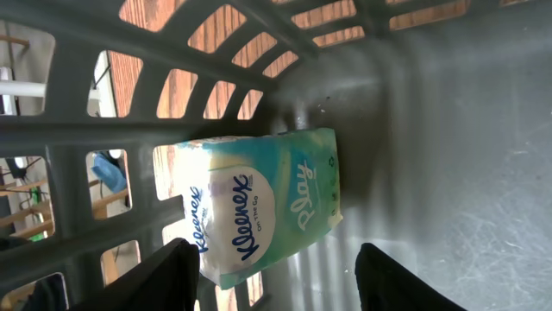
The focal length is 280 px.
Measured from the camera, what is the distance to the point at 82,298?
80mm

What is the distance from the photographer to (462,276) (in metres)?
0.132

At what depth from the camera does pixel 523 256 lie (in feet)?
0.397

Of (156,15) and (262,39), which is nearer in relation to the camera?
(262,39)

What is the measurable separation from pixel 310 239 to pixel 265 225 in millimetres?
29

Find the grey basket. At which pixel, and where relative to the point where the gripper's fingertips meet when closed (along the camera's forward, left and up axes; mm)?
(448, 130), offset (31, -79, 46)

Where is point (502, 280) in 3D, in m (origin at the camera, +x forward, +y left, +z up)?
(0.126, -0.102, -0.056)

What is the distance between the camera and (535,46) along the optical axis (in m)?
0.110

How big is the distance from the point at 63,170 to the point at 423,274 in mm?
157

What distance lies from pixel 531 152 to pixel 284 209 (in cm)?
10.6

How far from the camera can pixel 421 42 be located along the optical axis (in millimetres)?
121

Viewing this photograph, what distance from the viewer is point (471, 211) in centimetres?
12.7

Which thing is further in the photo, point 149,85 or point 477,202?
point 477,202

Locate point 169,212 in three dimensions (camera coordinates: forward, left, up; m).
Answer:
(0.105, 0.041, -0.021)

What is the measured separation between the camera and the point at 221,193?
0.093 metres

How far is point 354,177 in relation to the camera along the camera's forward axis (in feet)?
0.482

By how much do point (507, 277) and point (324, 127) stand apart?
0.354ft

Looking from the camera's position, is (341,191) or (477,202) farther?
(341,191)
